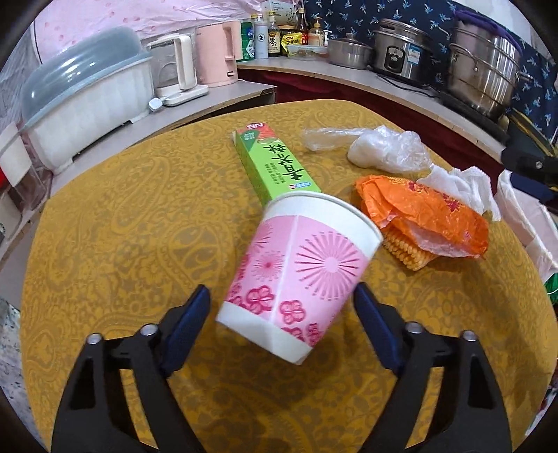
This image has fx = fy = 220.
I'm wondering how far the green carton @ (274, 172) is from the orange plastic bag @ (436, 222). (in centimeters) roughly 13.7 centimetres
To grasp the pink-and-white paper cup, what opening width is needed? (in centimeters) roughly 6.0 centimetres
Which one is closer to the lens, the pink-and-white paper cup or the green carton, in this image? the pink-and-white paper cup
